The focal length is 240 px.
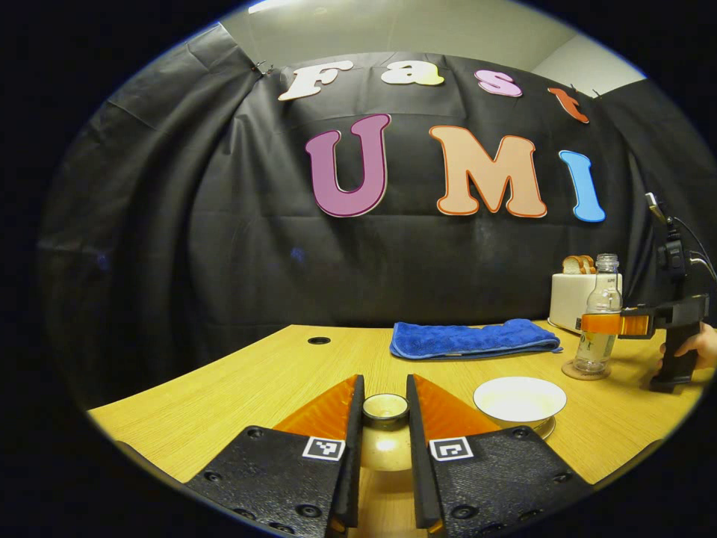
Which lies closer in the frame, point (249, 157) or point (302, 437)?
point (302, 437)

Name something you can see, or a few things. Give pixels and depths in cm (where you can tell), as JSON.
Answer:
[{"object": "folded blue towel", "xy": [472, 338], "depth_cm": 37.2}, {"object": "open teacup", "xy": [519, 403]}, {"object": "water bottle", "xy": [604, 294]}, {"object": "teacup lid", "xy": [385, 409]}, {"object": "wooden table", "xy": [222, 388], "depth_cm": 23.8}]

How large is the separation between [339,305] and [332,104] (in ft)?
2.419

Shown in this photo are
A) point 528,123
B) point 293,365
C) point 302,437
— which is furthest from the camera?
point 528,123

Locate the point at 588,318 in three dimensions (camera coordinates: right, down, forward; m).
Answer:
(0.299, 0.074, 0.199)

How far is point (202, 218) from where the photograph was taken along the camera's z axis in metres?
0.488

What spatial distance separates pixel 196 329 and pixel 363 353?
1.374ft

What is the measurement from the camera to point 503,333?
38.2cm

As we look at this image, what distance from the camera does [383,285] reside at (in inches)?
23.64

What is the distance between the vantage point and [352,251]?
2.015 ft

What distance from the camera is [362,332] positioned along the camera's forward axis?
0.567 meters

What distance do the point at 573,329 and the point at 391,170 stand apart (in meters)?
0.642

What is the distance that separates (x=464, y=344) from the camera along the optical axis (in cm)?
35.1

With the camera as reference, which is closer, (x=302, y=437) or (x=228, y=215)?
(x=302, y=437)

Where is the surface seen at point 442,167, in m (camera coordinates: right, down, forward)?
(0.212, -0.303, 0.547)

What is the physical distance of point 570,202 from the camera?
18.65 inches

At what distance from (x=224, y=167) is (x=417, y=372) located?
697mm

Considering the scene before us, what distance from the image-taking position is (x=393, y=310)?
23.61 inches
